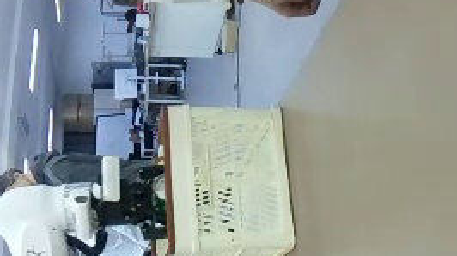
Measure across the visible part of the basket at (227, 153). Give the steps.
Physical span ≈ 19.5 cm
Edges: (172, 196), (289, 198)
Span in pixels = sqrt((289 - 172)^2 + (198 - 196)^2) = 117 px
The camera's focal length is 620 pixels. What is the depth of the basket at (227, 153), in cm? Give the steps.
Distance from the camera = focal length * physical span / span in pixels = 620 * 19.5 / 117 = 103.3 cm
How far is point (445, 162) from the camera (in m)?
0.565
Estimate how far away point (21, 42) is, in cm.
522.6
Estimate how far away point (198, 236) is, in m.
0.973
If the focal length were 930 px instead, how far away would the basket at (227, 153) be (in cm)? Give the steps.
Distance from the camera = focal length * physical span / span in pixels = 930 * 19.5 / 117 = 155.0 cm
